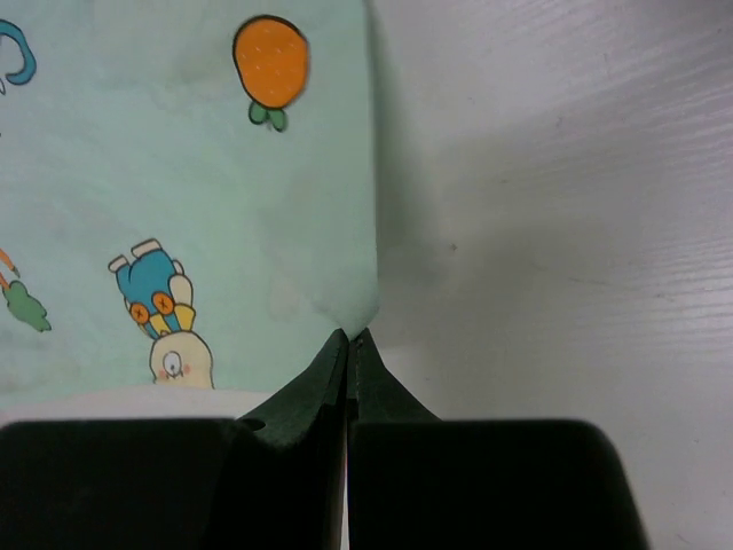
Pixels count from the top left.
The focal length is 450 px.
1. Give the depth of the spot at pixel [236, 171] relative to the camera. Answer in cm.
approximately 17.0 centimetres
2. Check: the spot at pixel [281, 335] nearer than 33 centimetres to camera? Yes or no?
yes
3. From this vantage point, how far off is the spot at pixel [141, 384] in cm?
approximately 24.3 centimetres
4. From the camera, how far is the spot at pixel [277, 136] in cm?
approximately 16.0 centimetres
